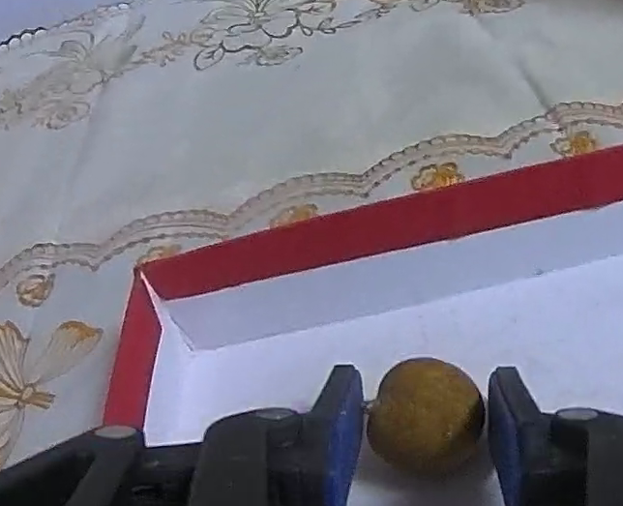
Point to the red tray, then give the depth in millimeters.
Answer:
[545,186], 189 millimeters

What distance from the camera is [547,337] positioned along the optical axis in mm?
184

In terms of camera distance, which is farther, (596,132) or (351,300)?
(596,132)

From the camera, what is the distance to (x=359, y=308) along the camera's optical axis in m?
0.206

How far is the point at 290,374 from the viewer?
20.0 centimetres

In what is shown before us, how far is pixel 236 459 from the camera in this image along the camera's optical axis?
0.091 meters

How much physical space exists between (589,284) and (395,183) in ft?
0.289

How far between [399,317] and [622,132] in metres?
0.117

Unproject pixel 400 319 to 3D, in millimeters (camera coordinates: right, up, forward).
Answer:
(25, -19, 203)

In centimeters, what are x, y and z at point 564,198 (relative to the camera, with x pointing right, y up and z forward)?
(6.9, 1.5, 19.0)

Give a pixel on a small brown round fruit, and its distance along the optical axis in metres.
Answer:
[427,415], 0.140 metres

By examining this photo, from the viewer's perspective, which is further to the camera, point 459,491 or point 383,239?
point 383,239

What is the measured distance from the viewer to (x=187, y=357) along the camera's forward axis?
0.690ft

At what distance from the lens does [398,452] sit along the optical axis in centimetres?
14.4

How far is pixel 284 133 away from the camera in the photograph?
304 mm

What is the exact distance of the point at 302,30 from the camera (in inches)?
15.19

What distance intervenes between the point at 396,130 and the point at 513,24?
103mm

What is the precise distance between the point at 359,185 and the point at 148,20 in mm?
273

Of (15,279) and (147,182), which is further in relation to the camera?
(147,182)
